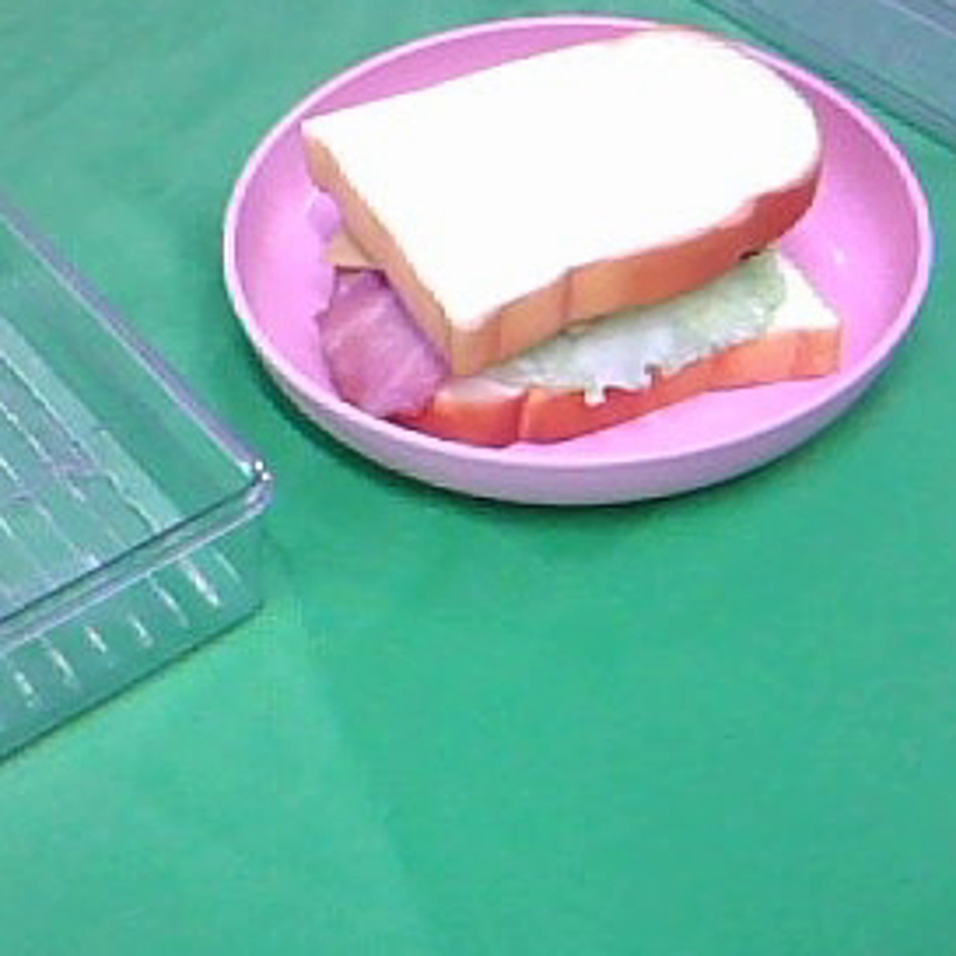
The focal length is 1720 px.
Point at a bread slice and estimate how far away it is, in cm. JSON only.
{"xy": [534, 197], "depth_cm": 48.2}
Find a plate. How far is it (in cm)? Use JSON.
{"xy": [859, 243], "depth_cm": 52.6}
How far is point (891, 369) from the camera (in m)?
0.513
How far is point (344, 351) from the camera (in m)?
0.500
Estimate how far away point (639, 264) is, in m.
0.469
